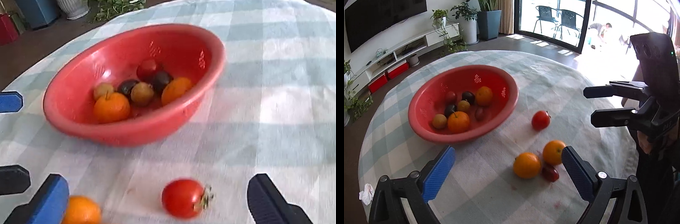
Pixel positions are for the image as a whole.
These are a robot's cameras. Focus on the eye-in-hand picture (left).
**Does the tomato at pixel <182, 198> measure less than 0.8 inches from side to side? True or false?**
false

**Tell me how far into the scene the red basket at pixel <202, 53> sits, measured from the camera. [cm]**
29.9 centimetres

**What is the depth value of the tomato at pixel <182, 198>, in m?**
0.186 metres

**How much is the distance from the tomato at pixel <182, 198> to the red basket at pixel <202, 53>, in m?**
0.169 metres

